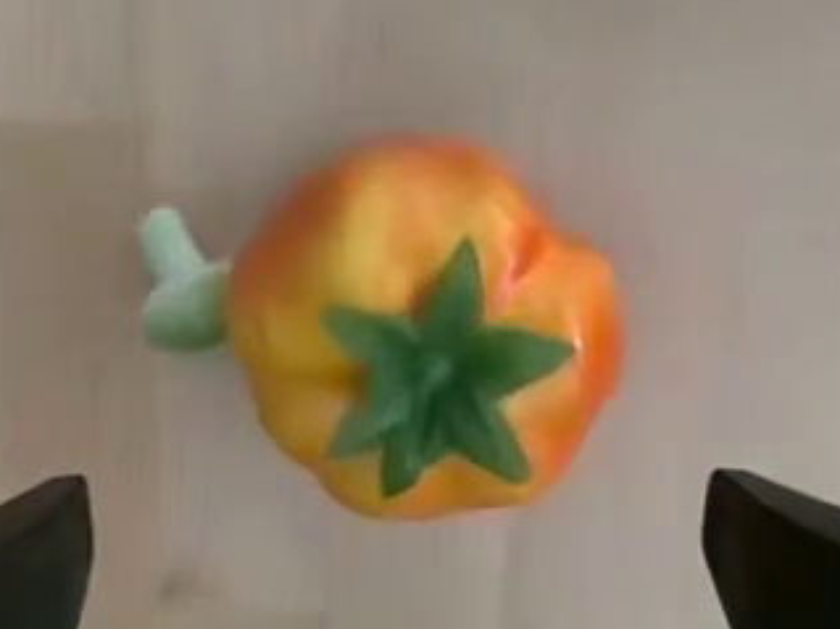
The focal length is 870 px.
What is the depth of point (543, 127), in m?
0.20
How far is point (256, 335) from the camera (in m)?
0.17
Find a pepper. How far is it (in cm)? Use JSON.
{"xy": [420, 311], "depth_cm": 15.6}
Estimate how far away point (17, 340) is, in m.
0.23
